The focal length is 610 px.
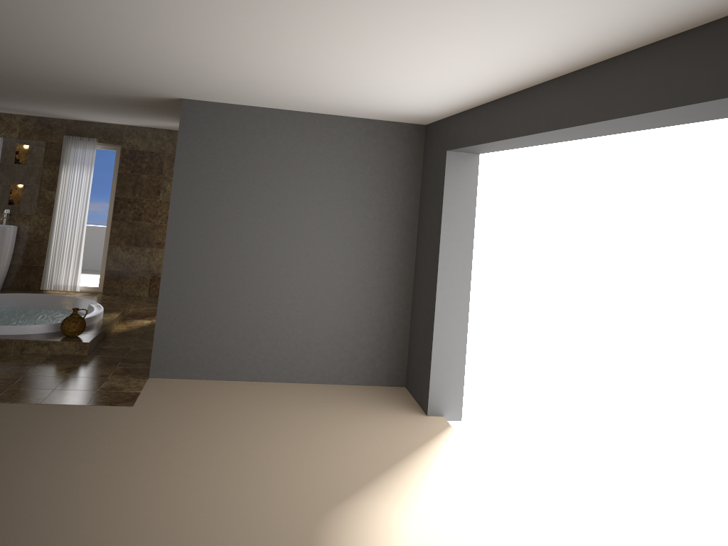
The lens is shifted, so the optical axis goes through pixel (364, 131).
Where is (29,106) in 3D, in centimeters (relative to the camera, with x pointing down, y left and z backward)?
(-32, 417, -765)

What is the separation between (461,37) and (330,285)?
359cm

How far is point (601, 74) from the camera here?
298 centimetres

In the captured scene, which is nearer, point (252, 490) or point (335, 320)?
point (252, 490)

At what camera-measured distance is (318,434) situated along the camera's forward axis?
4474 millimetres

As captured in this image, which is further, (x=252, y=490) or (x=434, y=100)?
(x=434, y=100)

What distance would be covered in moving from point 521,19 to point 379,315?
13.3 ft

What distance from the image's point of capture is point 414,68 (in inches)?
139

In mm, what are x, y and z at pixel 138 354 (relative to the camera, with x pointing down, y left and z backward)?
(2210, 2233, -6097)

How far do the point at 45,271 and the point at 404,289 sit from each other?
227 inches

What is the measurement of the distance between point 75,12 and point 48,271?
713 centimetres

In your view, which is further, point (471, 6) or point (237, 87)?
point (237, 87)

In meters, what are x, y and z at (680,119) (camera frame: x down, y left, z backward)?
(-0.05, -1.38, -2.67)

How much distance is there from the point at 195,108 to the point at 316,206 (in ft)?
4.76

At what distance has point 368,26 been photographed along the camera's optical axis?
2743mm

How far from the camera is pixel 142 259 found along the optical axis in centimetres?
909

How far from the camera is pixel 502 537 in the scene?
3.30 metres

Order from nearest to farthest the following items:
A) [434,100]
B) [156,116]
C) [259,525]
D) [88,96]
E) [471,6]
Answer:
[471,6] < [259,525] < [434,100] < [88,96] < [156,116]

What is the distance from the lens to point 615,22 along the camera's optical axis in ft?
7.81

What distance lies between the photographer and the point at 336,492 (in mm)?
3636

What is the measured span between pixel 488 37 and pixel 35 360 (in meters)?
5.23

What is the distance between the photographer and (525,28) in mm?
2561

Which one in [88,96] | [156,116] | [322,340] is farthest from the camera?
[156,116]
